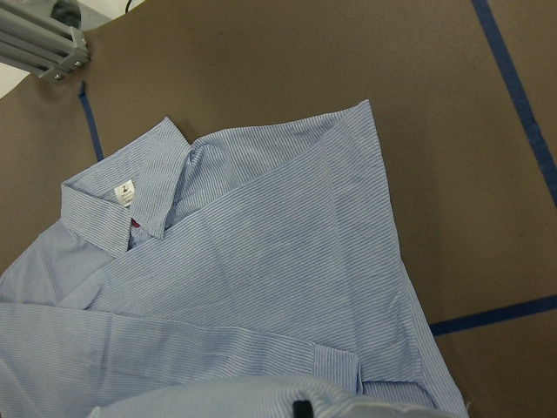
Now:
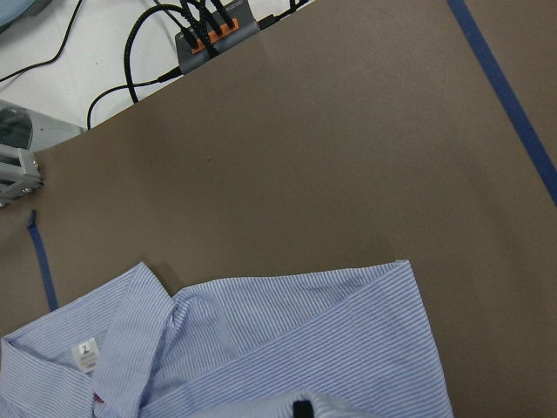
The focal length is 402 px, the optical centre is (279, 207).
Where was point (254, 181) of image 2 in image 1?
[257, 49]
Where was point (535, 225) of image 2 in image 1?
[478, 75]
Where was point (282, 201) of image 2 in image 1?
[278, 64]
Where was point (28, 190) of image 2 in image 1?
[79, 63]
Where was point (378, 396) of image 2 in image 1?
[340, 208]
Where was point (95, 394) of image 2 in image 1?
[132, 219]
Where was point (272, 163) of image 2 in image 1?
[272, 33]
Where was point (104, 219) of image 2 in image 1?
[138, 86]
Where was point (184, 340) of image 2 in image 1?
[199, 178]
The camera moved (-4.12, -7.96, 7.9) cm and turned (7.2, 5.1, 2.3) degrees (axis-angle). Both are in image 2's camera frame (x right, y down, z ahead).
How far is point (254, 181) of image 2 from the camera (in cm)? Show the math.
Match in image 1: (257, 49)
Lens distortion: small
Corrected for the turn = (257, 49) rotated by (-7.2, -5.1, -2.3) degrees = (217, 105)
Disparity in y = 105 − 181 = -76 px
Pixels from centre = 105 − 207 = -102 px
Depth = (focal length × move down − pixels from centre × move ahead) ÷ disparity = (402 × (-7.96) − (-102) × 7.9) ÷ (-76) = (-3199.92 − (-805.8)) ÷ (-76) = -2394.12 ÷ (-76) = 31.5 cm
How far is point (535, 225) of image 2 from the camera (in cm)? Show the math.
Match in image 1: (478, 75)
Lens distortion: small
Corrected for the turn = (478, 75) rotated by (-7.2, -5.1, -2.3) degrees = (426, 126)
Disparity in x = 426 − 535 = -109 px
Pixels from centre = 426 − 279 = 147 px
Depth = (focal length × move right − pixels from centre × move ahead) ÷ disparity = (402 × (-4.12) − 147 × 7.9) ÷ (-109) = (-1656.24 − 1161.3) ÷ (-109) = -2817.54 ÷ (-109) = 25.8 cm
